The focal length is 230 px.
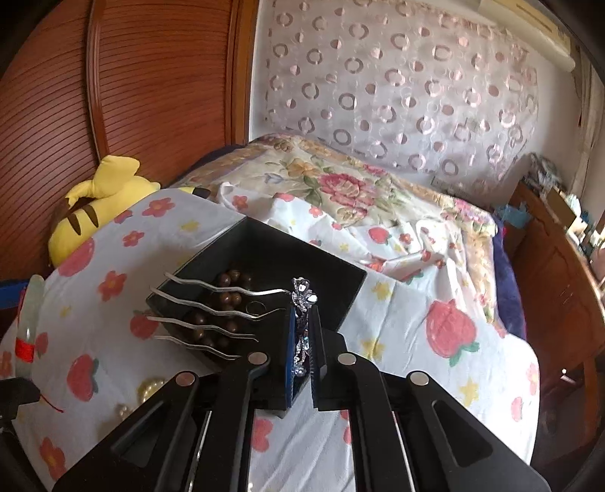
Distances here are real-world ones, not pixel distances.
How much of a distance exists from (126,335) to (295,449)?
0.183m

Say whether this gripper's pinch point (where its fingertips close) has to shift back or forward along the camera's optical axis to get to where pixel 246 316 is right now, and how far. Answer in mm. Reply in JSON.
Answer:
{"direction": "forward", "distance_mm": 67}

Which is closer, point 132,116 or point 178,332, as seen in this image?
point 178,332

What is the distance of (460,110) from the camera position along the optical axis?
116.3cm

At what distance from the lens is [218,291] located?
20.7 cm

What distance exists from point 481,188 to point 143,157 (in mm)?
2216

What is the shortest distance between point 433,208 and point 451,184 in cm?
94.1

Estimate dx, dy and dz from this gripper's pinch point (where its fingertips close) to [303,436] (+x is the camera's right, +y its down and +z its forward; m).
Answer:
(0.000, 0.100, 0.009)

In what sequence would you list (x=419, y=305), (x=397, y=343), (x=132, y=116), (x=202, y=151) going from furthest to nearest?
(x=202, y=151) → (x=132, y=116) → (x=419, y=305) → (x=397, y=343)

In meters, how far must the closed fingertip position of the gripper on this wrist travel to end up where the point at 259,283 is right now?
0.102

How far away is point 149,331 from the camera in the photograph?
0.589 feet

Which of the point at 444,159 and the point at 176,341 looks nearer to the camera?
the point at 176,341

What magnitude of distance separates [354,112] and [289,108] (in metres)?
0.570

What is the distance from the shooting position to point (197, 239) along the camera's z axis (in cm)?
27.2

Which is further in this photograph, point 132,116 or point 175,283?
point 132,116

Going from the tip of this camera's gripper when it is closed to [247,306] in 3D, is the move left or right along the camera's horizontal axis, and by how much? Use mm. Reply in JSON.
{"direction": "left", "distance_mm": 51}

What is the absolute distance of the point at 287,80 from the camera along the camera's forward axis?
156.1 cm

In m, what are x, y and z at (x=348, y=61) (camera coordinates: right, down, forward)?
(0.358, -1.468, 1.286)

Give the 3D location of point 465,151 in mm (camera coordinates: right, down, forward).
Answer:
(1272, -808, 1340)

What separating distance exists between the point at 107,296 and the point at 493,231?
1.332m

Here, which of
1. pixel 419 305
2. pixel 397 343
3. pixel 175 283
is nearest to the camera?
pixel 175 283

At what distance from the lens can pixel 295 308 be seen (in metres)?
0.119

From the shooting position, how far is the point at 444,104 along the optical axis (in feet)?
3.956

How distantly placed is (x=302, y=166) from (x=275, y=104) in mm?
1220

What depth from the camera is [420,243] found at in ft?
2.425

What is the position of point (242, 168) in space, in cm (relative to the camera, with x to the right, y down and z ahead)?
(-24.3, -35.7, 88.6)

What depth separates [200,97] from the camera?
0.784 metres
